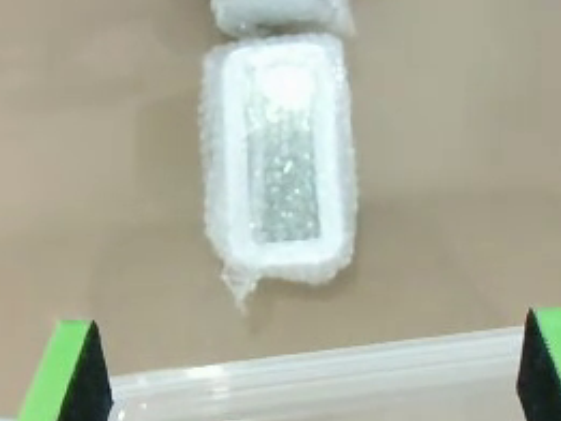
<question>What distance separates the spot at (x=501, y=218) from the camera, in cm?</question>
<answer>It's about 51.6 centimetres away.</answer>
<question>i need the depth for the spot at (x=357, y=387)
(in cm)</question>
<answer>Approximately 43.1 centimetres.</answer>
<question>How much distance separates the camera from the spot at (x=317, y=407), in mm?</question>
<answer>465 millimetres.</answer>
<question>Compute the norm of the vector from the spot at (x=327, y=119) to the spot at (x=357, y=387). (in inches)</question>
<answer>Looks like 6.2 inches.</answer>
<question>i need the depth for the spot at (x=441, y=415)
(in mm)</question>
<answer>The camera is 479 millimetres from the spot at (x=441, y=415).</answer>
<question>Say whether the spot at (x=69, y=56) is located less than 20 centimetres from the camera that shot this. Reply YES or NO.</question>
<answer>NO.</answer>
